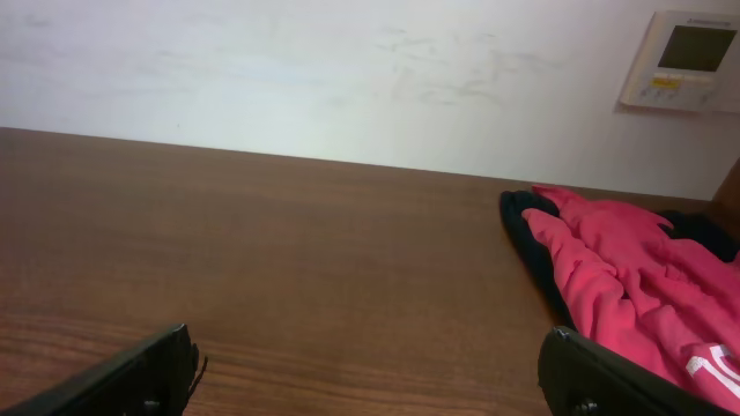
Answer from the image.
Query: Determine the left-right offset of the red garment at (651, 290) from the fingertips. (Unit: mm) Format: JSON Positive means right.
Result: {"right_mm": 262}
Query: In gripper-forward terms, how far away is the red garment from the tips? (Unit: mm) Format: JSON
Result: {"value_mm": 211}
